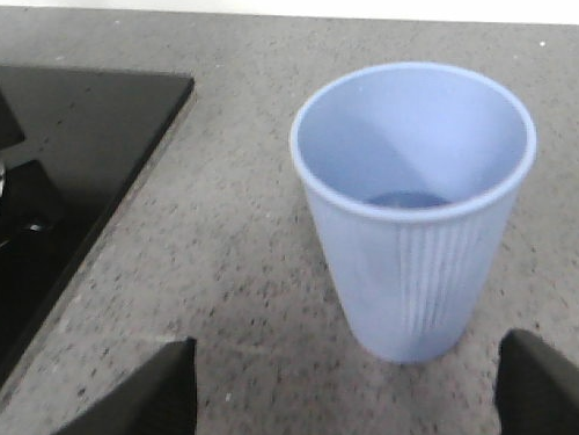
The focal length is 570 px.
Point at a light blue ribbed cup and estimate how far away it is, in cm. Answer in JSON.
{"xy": [415, 212], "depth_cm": 16.7}
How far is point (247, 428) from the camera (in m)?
0.23
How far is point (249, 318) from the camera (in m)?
0.27
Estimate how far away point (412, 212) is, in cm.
16.8
